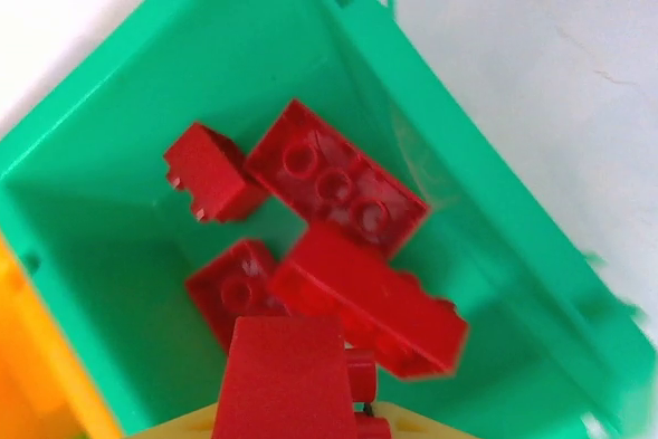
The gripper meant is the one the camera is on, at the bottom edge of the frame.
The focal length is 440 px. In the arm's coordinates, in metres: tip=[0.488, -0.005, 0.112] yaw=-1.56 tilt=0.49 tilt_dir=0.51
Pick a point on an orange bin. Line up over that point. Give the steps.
Orange bin: pixel (21, 395)
Spot straight below the gripper: (304, 425)
Error right in the picture ~ -0.170 m
Error up in the picture ~ -0.036 m (as if seen from straight overhead; perspective puts the point's pixel above the landing spot)
Picture right, in the arm's axes = (cos(yaw), sin(yaw)) = (cos(-1.56), sin(-1.56)) = (0.011, -1.000)
Picture up, in the arm's axes = (-sin(yaw), cos(yaw)) = (1.000, 0.011)
Move = error right * picture right + error up * picture up = -0.170 * (0.011, -1.000) + (-0.036) * (1.000, 0.011) = (-0.038, 0.170) m
Target = tip + move = (0.488, -0.005) + (-0.038, 0.170) = (0.450, 0.165) m
Length of the move = sqrt((-0.038)**2 + 0.170**2) = 0.174 m
Already lined up (within 0.02 m)? 0.174 >= 0.02, so no
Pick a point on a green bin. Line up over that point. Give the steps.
Green bin: pixel (552, 384)
Spot straight below the gripper: (304, 425)
Error right in the picture ~ 0.066 m
Error up in the picture ~ -0.006 m (as if seen from straight overhead; perspective puts the point's pixel above the landing spot)
Picture right, in the arm's axes = (cos(yaw), sin(yaw)) = (cos(-1.56), sin(-1.56)) = (0.011, -1.000)
Picture up, in the arm's axes = (-sin(yaw), cos(yaw)) = (1.000, 0.011)
Move = error right * picture right + error up * picture up = 0.066 * (0.011, -1.000) + (-0.006) * (1.000, 0.011) = (-0.005, -0.066) m
Target = tip + move = (0.488, -0.005) + (-0.005, -0.066) = (0.483, -0.071) m
Length of the move = sqrt((-0.005)**2 + (-0.066)**2) = 0.066 m
Already lined up (within 0.02 m)? 0.066 >= 0.02, so no
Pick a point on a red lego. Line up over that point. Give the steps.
Red lego: pixel (321, 175)
Spot straight below the gripper: (304, 425)
Error right in the picture ~ -0.010 m (as if seen from straight overhead; perspective puts the point's pixel right of the landing spot)
Error up in the picture ~ 0.064 m
Picture right, in the arm's axes = (cos(yaw), sin(yaw)) = (cos(-1.56), sin(-1.56)) = (0.011, -1.000)
Picture up, in the arm's axes = (-sin(yaw), cos(yaw)) = (1.000, 0.011)
Move = error right * picture right + error up * picture up = -0.010 * (0.011, -1.000) + 0.064 * (1.000, 0.011) = (0.064, 0.011) m
Target = tip + move = (0.488, -0.005) + (0.064, 0.011) = (0.552, 0.006) m
Length of the move = sqrt(0.064**2 + 0.011**2) = 0.065 m
Already lined up (within 0.02 m)? 0.065 >= 0.02, so no
